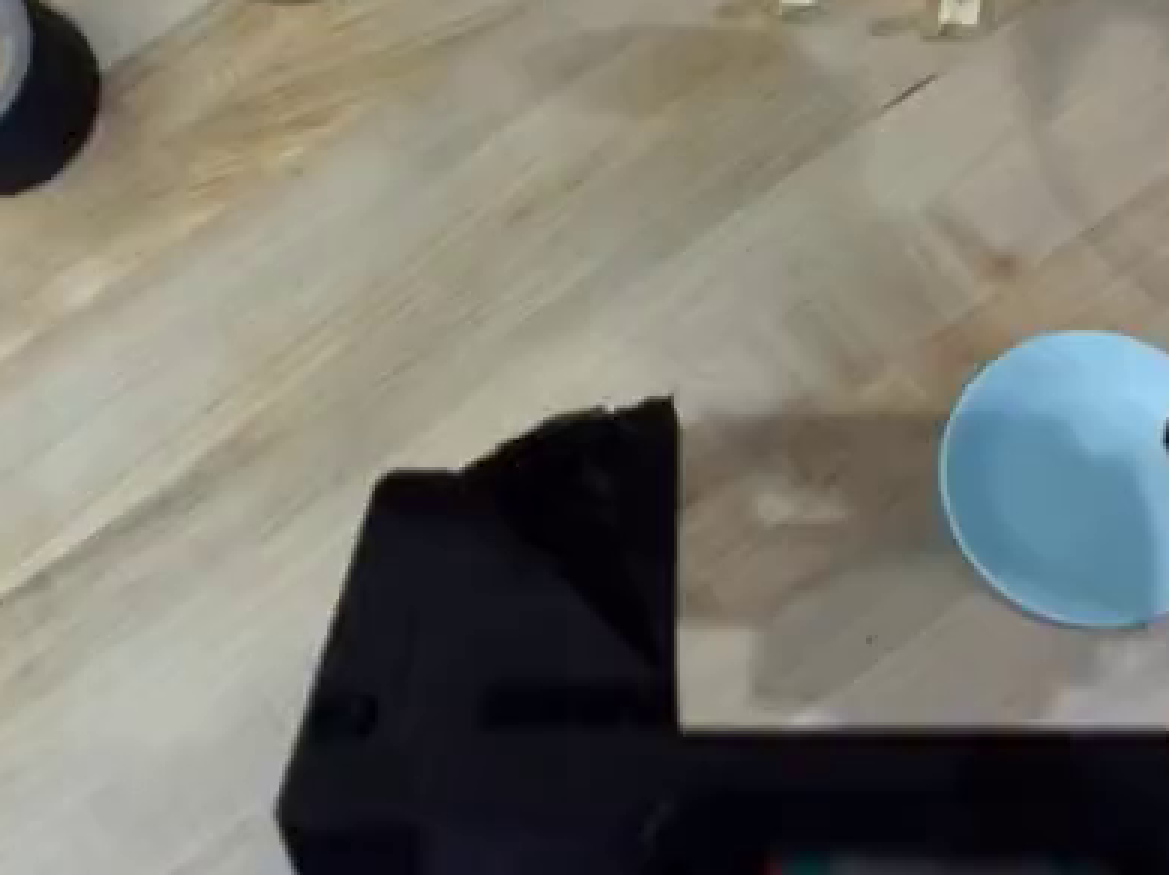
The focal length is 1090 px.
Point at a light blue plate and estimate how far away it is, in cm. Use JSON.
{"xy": [1083, 531], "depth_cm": 42.3}
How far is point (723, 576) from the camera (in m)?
0.438
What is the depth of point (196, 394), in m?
0.474
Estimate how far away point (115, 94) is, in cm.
50.3
